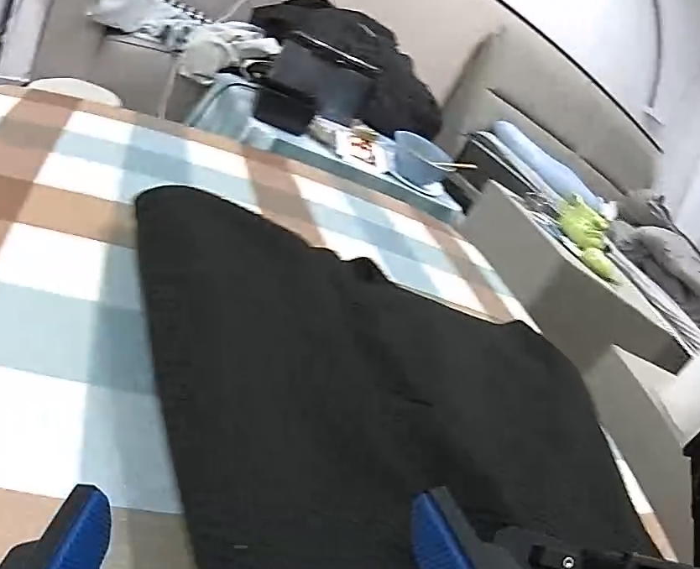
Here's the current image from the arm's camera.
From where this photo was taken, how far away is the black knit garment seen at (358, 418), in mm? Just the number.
318

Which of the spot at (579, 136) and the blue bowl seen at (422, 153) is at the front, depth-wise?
blue bowl seen at (422, 153)

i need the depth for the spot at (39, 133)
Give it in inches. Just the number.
19

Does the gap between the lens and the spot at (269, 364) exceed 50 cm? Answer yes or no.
no

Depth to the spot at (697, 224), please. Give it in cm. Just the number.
422

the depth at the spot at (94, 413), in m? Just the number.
0.25

